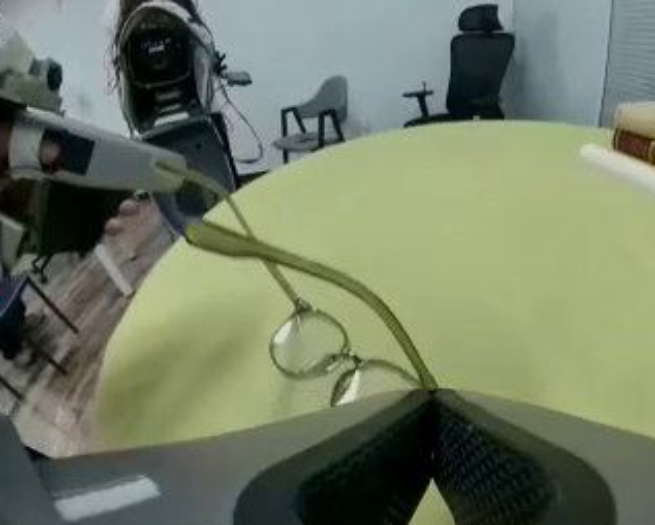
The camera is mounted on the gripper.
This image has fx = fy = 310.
Prompt: Point to any lenses, then give the depth in inches.
Response: column 315, row 344, 9.1 inches

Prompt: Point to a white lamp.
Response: white lamp not found

Prompt: Please determine whether the spot at column 391, row 309 is closer to the camera than the spot at column 277, row 209.
Response: yes

